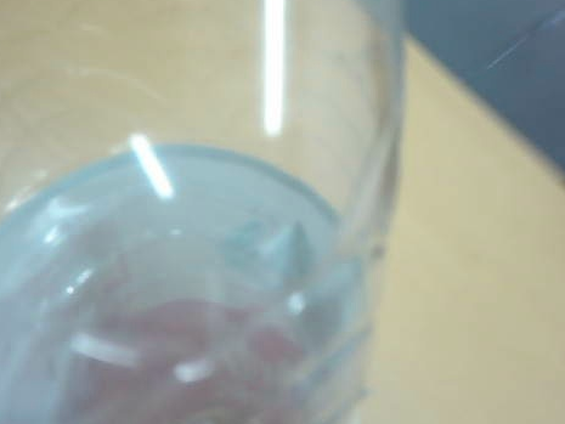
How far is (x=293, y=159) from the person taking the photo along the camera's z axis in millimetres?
324

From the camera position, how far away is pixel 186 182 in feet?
0.902

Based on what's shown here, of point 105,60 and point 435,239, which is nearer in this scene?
point 105,60

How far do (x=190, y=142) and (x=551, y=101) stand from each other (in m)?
1.518

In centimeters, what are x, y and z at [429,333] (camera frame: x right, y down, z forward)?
(8.0, 6.6, 31.1)

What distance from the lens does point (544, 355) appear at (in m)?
0.356

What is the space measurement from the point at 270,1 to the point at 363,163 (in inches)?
5.46

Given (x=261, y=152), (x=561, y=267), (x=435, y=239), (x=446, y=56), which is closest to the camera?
(x=261, y=152)

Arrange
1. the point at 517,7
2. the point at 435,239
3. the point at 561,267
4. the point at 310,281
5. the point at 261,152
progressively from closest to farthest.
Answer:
the point at 310,281 < the point at 261,152 < the point at 435,239 < the point at 561,267 < the point at 517,7

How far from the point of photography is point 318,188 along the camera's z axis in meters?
0.323

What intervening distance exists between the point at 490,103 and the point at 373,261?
148.0cm

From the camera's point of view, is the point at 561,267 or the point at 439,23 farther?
the point at 439,23

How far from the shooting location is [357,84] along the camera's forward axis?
1.314 feet

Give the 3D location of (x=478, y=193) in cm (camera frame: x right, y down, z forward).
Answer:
(14.4, -1.4, 41.8)

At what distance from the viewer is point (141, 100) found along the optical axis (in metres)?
0.291

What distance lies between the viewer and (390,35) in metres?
0.467

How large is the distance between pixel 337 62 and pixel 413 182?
104 millimetres

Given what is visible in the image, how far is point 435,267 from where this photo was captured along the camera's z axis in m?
0.344

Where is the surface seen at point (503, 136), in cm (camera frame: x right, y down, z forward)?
(19.1, -6.6, 49.1)

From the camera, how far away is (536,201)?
0.460 meters

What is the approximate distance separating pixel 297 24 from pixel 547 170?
0.265 metres

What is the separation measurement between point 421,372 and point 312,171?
0.124m

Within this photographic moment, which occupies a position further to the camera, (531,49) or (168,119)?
(531,49)
